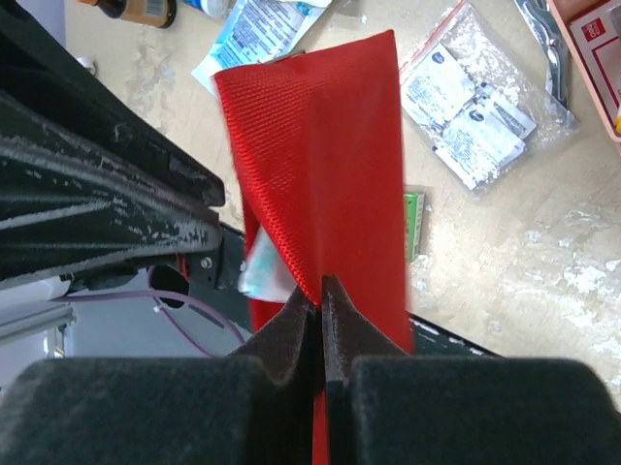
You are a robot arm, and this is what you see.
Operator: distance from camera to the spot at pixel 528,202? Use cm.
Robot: 30.2
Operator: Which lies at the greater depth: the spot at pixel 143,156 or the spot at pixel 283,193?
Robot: spot at pixel 143,156
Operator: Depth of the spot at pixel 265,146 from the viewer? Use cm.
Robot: 10.4
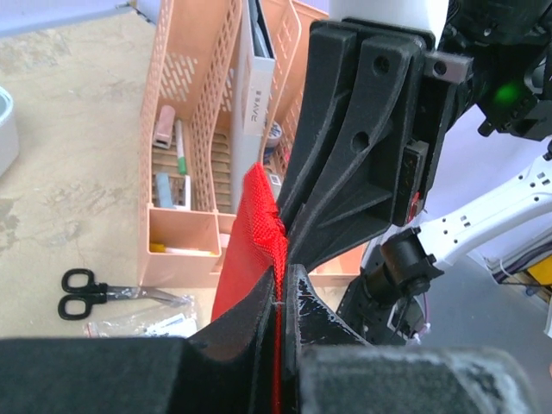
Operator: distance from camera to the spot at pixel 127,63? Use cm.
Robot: 73.1
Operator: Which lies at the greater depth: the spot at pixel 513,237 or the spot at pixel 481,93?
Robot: spot at pixel 513,237
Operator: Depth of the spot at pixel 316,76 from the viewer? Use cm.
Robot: 17.3
